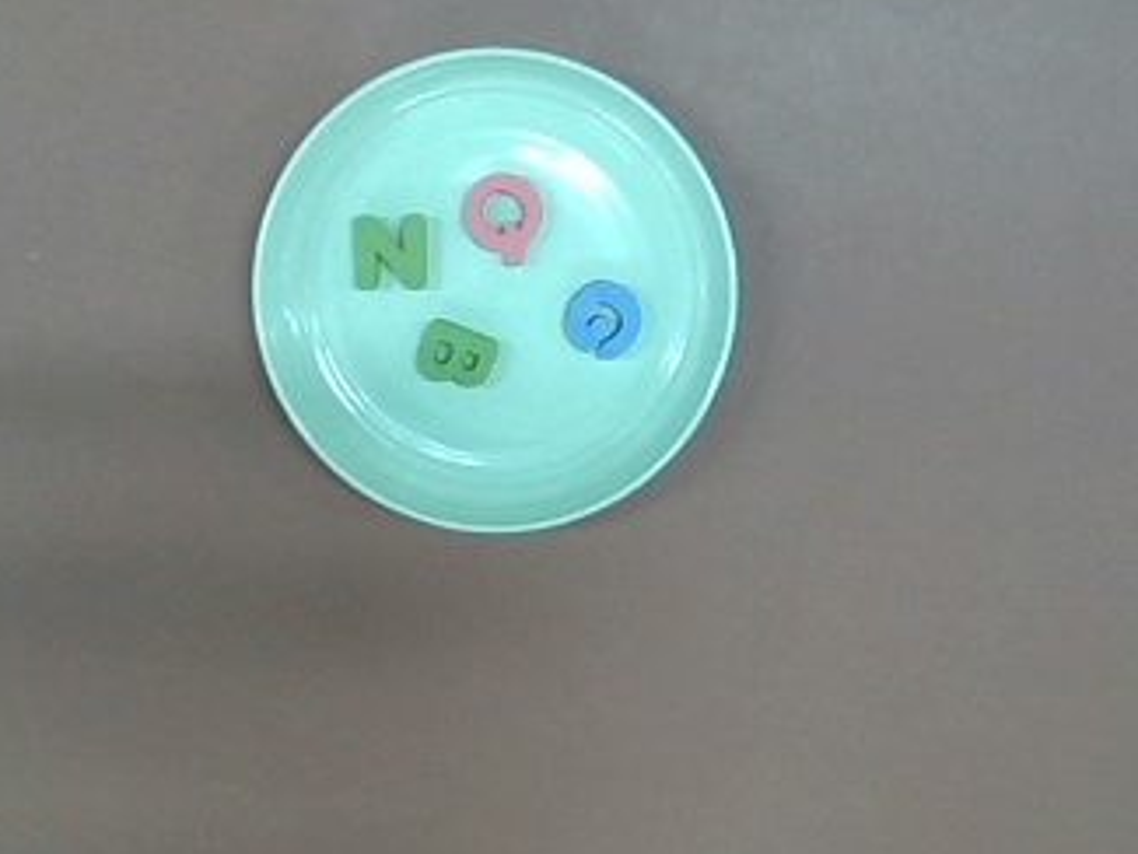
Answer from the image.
To fit around the mint green plate, the fingers should spread 19.7cm.
From the lens, the mint green plate is about 57.7cm away.
